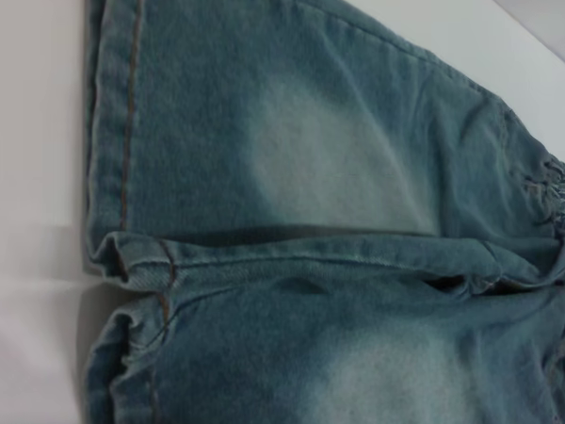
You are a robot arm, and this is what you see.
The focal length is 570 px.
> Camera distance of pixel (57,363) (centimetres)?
around 18.3 centimetres
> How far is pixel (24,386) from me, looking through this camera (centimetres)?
around 17.4 centimetres
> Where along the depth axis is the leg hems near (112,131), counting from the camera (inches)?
around 8.5 inches
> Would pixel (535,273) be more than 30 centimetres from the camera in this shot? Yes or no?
yes
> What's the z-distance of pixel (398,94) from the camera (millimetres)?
around 394 millimetres
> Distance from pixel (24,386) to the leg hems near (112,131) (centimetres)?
around 9.5 centimetres
